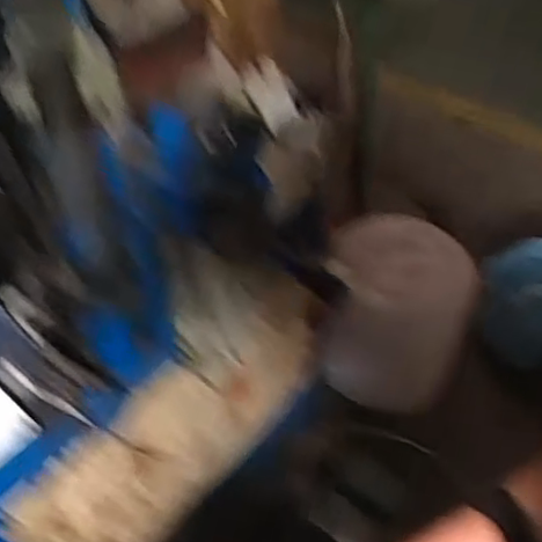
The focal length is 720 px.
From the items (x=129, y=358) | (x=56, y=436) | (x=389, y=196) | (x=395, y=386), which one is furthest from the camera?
(x=389, y=196)

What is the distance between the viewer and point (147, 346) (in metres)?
0.98

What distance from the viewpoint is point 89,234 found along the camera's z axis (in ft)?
2.92

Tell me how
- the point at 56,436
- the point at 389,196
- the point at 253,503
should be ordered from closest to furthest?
the point at 56,436 < the point at 253,503 < the point at 389,196

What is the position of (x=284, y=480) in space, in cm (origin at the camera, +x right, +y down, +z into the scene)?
(2.6, 41.5, 138.3)

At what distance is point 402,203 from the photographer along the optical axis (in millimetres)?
1938

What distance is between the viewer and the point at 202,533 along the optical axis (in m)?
1.29

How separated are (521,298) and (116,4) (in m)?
1.03

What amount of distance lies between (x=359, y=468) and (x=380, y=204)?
0.76 m

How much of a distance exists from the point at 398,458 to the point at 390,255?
416 millimetres

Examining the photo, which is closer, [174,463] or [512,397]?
[174,463]

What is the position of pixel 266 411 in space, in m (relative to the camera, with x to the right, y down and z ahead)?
(-0.006, 0.249, 1.249)

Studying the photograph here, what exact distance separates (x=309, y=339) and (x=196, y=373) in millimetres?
319

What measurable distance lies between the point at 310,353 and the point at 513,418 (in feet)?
1.73

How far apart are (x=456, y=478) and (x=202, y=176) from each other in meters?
0.99

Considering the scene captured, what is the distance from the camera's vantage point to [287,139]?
1056 millimetres

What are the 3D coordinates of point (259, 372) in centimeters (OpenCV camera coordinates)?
(-1.6, 16.5, 114.5)

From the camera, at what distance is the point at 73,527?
0.92m

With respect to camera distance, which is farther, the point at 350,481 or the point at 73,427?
the point at 350,481

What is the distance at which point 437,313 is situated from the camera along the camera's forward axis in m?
1.43

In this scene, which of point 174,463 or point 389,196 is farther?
point 389,196

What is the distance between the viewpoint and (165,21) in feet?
3.57

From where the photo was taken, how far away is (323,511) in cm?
127.0
